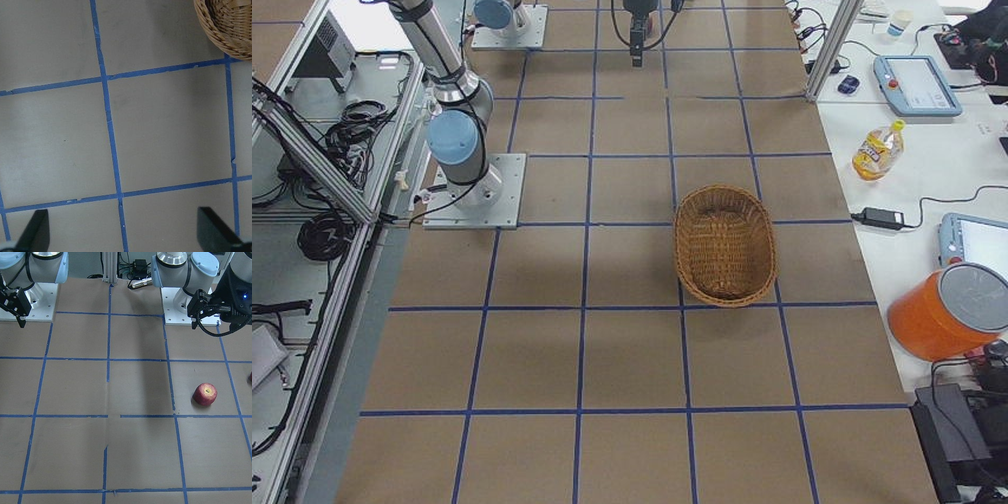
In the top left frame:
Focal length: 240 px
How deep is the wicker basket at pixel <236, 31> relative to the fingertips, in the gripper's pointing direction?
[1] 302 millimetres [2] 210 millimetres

1

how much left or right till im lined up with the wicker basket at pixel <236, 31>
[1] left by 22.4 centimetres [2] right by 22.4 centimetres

2

